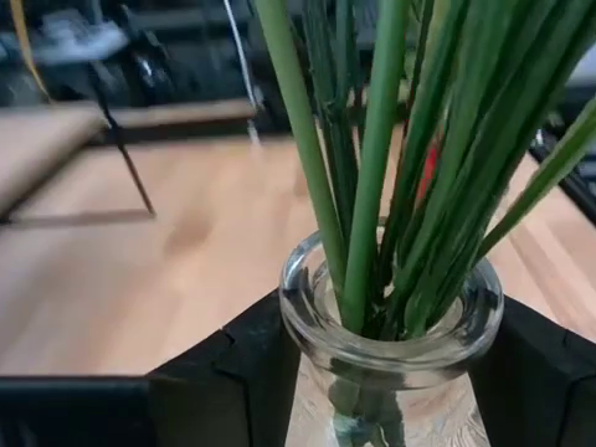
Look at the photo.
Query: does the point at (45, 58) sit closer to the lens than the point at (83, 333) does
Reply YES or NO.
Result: NO
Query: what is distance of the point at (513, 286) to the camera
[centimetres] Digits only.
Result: 35.1
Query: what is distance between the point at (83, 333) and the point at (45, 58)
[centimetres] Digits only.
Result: 181.3
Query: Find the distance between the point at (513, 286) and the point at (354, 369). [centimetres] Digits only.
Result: 33.6
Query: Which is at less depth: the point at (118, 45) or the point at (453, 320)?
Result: point at (453, 320)
